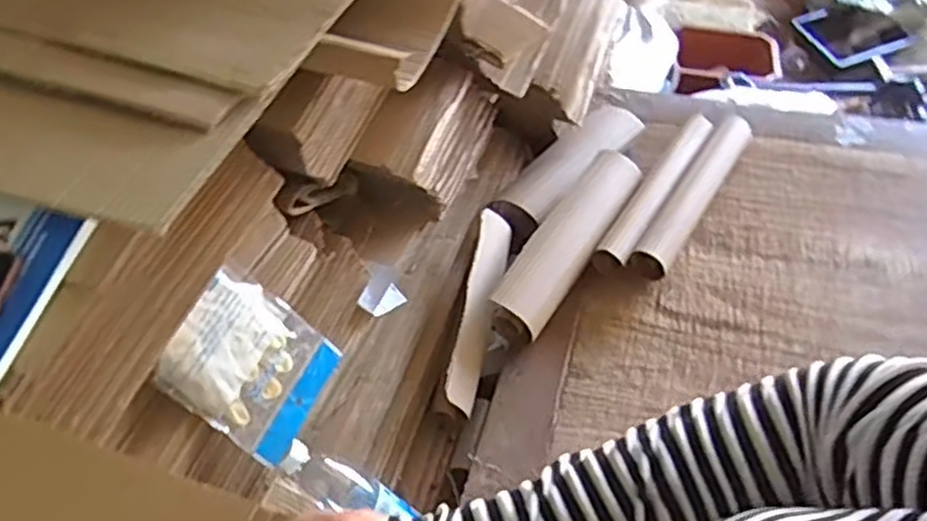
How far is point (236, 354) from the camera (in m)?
0.73
